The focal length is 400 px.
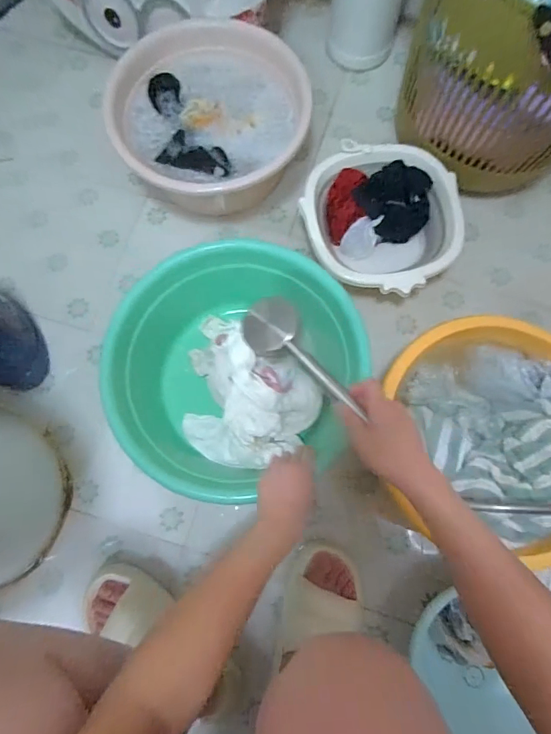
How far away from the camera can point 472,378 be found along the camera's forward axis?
2.018ft

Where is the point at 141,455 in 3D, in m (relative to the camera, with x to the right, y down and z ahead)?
(-0.181, 0.119, 0.537)

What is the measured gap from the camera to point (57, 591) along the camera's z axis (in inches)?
24.46

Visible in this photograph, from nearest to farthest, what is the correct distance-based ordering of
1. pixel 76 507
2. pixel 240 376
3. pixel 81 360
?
pixel 240 376, pixel 76 507, pixel 81 360

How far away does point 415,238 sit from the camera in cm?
75.6

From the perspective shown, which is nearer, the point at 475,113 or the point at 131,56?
the point at 475,113

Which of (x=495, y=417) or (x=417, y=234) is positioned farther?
(x=417, y=234)

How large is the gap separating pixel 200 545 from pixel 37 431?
34.3 cm

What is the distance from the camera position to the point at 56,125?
2.761 ft

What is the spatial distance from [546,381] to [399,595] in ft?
1.34

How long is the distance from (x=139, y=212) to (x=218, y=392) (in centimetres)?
41.0

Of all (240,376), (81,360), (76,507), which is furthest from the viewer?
(81,360)

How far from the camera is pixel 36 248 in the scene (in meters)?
0.76

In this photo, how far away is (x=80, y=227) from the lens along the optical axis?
0.78 m

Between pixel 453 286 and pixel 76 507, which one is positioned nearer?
pixel 76 507

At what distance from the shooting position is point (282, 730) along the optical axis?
244 mm

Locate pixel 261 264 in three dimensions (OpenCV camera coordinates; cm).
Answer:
(-2.2, -16.0, 62.1)

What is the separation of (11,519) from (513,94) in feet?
3.24

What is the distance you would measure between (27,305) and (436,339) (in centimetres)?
71.3

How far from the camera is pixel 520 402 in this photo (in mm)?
597

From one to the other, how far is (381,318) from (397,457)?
392 millimetres

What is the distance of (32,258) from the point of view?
75.1cm

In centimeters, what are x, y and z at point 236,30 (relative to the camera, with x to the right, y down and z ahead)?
(-7.0, -61.3, 72.1)
